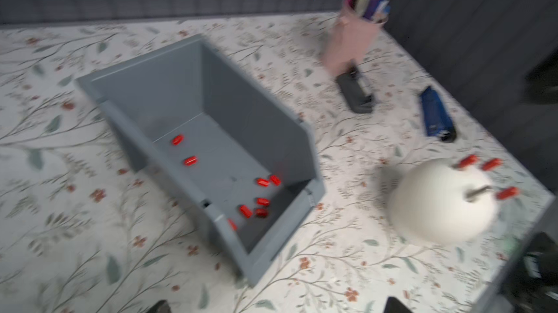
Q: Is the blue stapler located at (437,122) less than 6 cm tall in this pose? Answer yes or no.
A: Yes.
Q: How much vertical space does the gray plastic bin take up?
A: 12 cm.
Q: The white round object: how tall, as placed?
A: 12 cm.
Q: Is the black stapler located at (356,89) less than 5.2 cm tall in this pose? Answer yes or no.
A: Yes.
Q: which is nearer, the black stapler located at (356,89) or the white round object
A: The white round object.
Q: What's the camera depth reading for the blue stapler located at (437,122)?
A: 49 cm.
